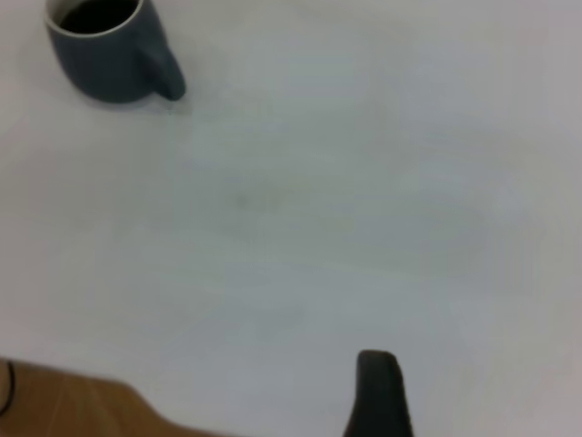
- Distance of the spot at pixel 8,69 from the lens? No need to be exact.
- Approximately 23 in.
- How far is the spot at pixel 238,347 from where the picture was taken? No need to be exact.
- Approximately 19 in.
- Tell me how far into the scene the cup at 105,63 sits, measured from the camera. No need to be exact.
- Approximately 20 in.
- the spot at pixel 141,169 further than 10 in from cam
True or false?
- True.
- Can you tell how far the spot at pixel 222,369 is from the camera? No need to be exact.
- Approximately 18 in.
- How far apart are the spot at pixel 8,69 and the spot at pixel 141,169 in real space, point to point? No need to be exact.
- Approximately 7 in.
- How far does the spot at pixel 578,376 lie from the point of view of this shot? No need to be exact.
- Approximately 18 in.
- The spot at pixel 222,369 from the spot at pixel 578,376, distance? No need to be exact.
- Approximately 11 in.
